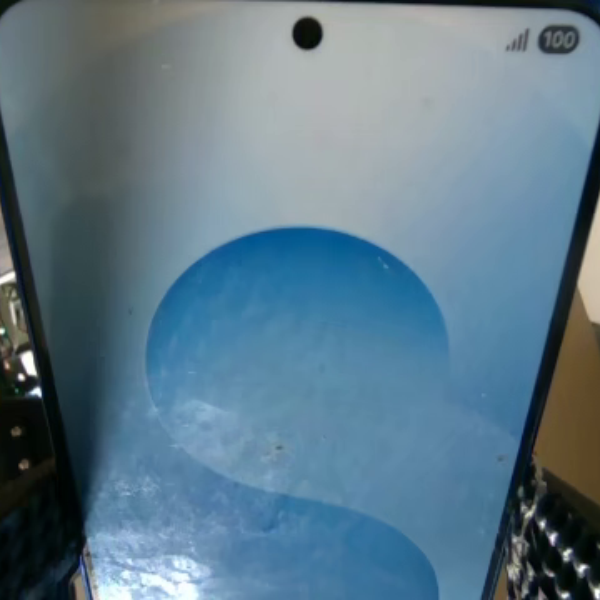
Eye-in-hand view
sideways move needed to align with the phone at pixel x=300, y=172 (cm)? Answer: 0.1 centimeters to the right.
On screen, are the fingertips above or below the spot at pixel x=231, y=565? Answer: Above.
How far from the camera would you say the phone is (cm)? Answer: 6.9 centimeters.
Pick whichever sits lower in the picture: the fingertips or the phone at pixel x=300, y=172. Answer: The fingertips.
